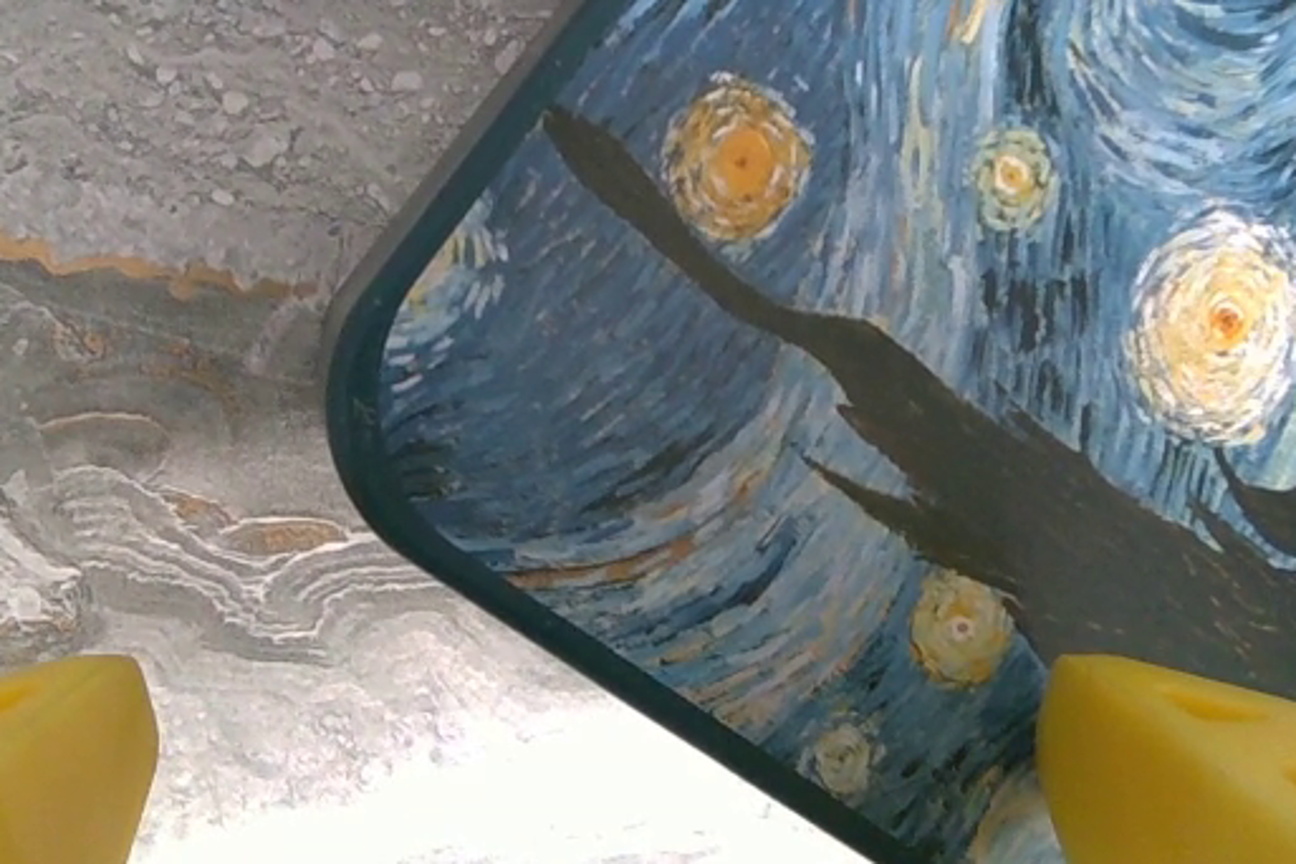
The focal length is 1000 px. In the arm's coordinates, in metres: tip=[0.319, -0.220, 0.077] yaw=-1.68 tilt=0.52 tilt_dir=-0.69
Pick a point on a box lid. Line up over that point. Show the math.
Box lid: pixel (946, 238)
Spot straight below the gripper: (469, 562)
Gap right in the picture ≈ 0.027 m
Gap up in the picture ≈ 0.044 m
Picture right, in the arm's axes = (cos(yaw), sin(yaw)) = (cos(-1.68), sin(-1.68)) = (-0.109, -0.994)
Picture up, in the arm's axes = (-sin(yaw), cos(yaw)) = (0.994, -0.109)
Move = gap right * picture right + gap up * picture up = 0.027 * (-0.109, -0.994) + 0.044 * (0.994, -0.109) = (0.041, -0.032) m
Goal = tip + move = (0.319, -0.220) + (0.041, -0.032) = (0.360, -0.252) m
Length of the move = sqrt(0.041^2 + (-0.032)^2) = 0.052 m
Lined up already (within 0.02 m)? 0.052 >= 0.02, so no
